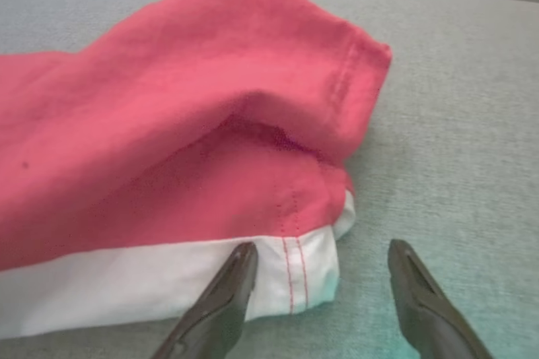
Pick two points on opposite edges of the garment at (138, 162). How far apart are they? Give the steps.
Physical size ≈ 10.0 cm
Opposite edges: (127, 19), (152, 320)
Size in pixels = √((152 − 127)² + (320 − 19)²) = 302 px
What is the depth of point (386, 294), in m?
0.119
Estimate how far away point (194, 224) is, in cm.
10.1
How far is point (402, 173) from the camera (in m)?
0.146
